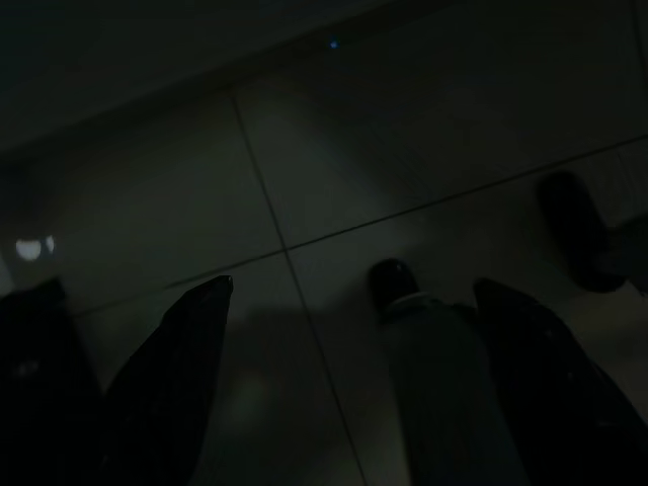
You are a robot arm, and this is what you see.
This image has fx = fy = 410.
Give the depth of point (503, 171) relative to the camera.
56.2 centimetres
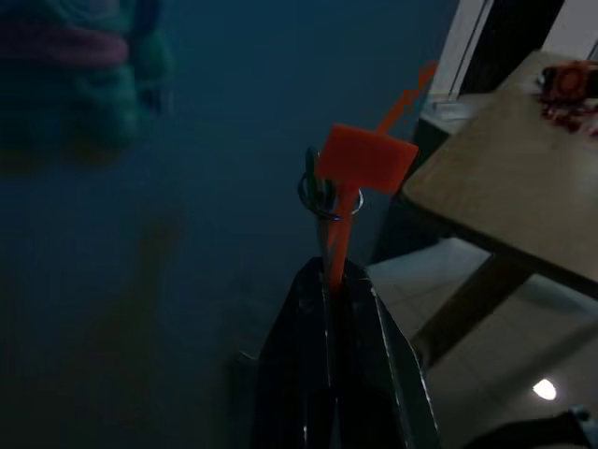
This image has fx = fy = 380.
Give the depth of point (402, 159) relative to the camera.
9.4 centimetres
